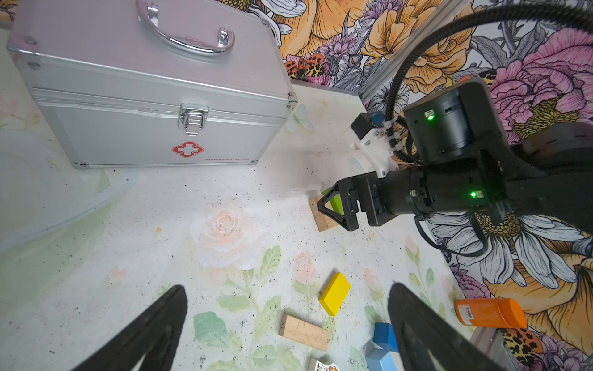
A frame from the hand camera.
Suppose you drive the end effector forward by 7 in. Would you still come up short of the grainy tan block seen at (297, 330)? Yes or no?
No

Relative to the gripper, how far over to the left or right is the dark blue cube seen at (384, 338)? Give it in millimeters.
162 mm right

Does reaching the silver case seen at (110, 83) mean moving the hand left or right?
Left

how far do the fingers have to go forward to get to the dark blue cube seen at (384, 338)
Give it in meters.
Around 0.138 m

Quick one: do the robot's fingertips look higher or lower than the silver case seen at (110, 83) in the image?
Lower

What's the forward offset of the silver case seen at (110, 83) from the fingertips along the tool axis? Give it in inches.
Around 5.5 in

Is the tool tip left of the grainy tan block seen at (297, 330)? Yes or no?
Yes

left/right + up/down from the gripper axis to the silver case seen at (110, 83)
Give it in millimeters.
155 mm left and 76 mm up

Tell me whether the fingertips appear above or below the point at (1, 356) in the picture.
Above

